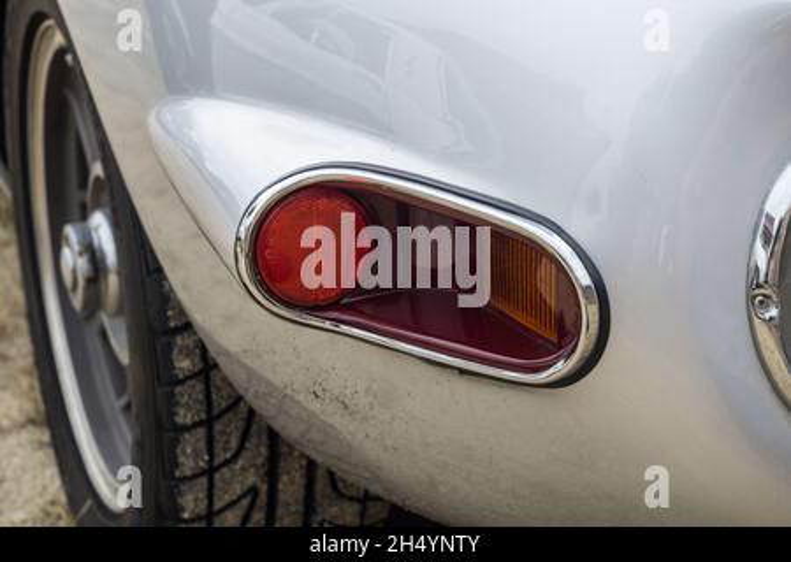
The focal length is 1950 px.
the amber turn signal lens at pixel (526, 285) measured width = 4.4cm
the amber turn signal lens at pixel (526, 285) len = 7.4cm
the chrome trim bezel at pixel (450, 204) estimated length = 21.9cm
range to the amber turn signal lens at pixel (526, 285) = 115.2cm
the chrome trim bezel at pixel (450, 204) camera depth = 113.3cm
